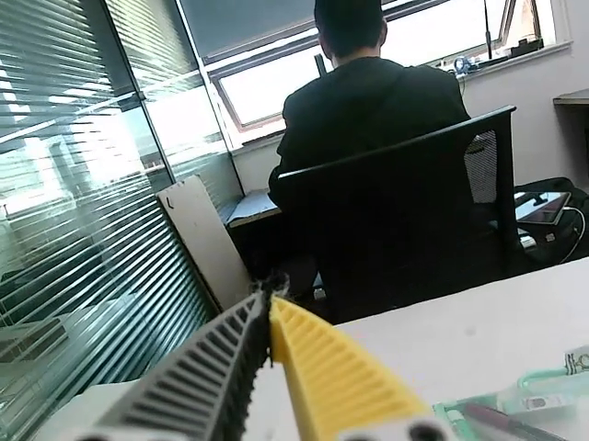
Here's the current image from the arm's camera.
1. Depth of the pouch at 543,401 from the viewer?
417 millimetres
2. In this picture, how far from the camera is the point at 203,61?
2403 millimetres
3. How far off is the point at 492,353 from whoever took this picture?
511 millimetres
